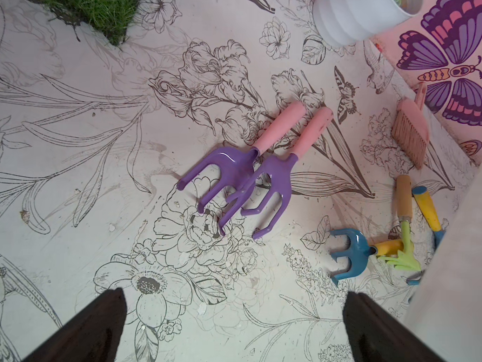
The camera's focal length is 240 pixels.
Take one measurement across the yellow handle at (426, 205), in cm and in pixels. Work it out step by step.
True span ≈ 10.6 cm
Opposite edges: (417, 186), (439, 230)
Apparent span = √((439 − 417)² + (230 − 186)²) = 49 px
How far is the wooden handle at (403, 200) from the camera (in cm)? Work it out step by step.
True span ≈ 8.1 cm
Opposite edges: (402, 174), (404, 219)
Apparent span = √((404 − 402)² + (219 − 174)²) = 45 px
Distance from the camera = focal length × true span ÷ apparent span = 240 × 8.1 ÷ 45 = 43.2 cm
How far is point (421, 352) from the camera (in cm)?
6.1
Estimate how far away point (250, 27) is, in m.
0.336
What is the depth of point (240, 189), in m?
0.282
